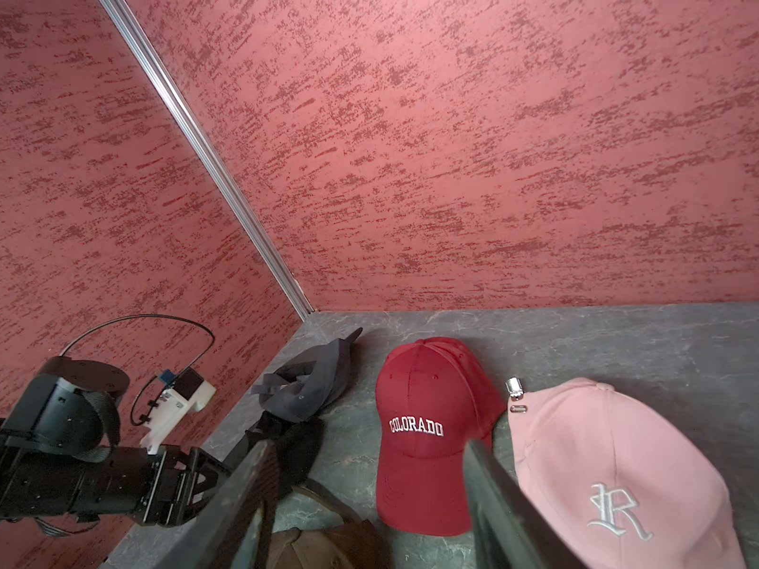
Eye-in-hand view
[request] If a zoomed-in crop is centered on the pink cap @ 622,484 and I want it on the red COLORADO cap @ 442,406 instead, which way do I slide the crop, right or left?
[reply] left
[request] Would the centre of the photo get closer to the pink cap @ 622,484 if the pink cap @ 622,484 were nudged slightly rightward?
[reply] no
